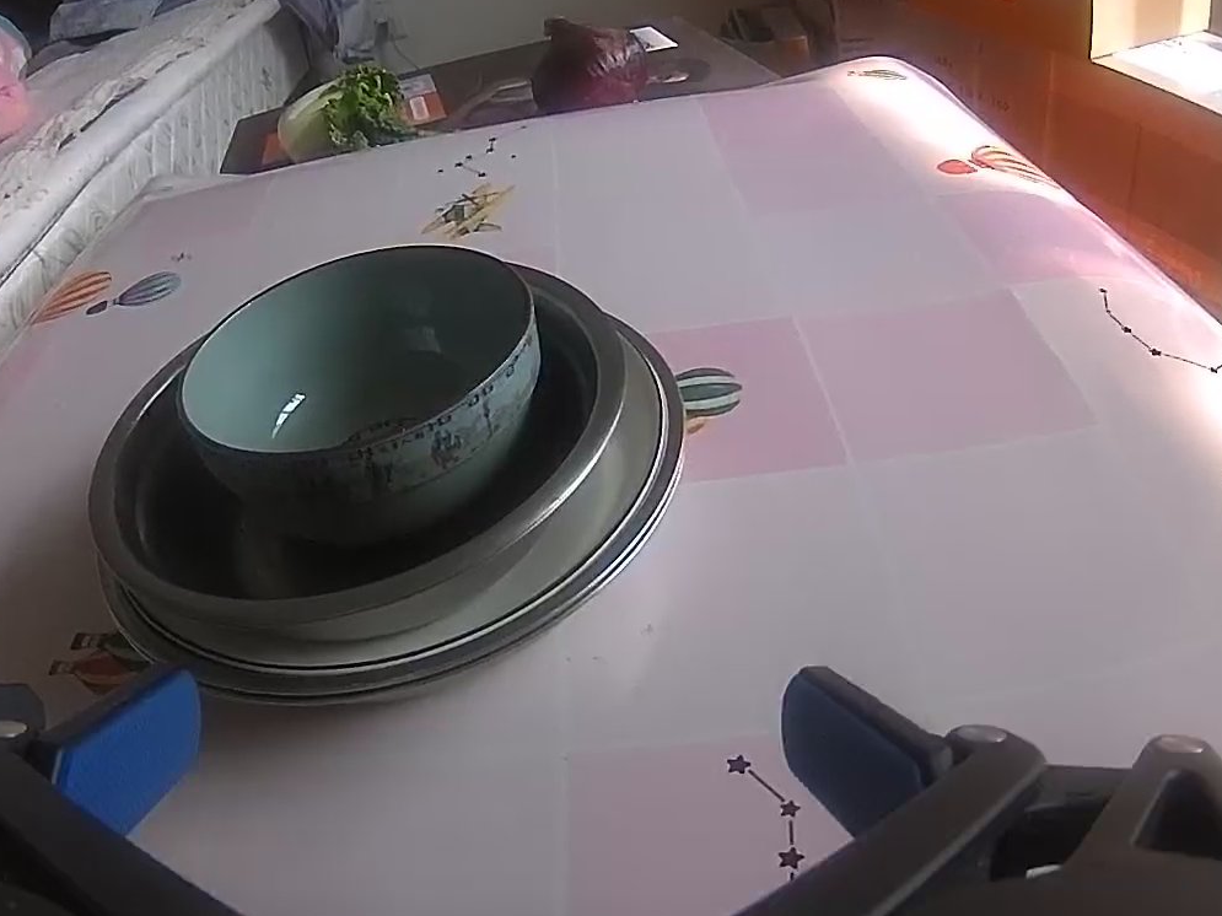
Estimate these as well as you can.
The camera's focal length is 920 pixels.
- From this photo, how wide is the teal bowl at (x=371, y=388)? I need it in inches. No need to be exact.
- I'd say 4 in.
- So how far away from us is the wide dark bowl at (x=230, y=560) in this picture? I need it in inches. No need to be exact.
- Roughly 11 in from the viewpoint.
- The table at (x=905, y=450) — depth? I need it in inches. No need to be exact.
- Somewhere near 12 in.
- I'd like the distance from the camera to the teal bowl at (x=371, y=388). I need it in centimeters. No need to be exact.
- The teal bowl at (x=371, y=388) sits about 31 cm away.
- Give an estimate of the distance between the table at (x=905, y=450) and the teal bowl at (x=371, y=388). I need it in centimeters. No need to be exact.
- I'd say 19 cm.
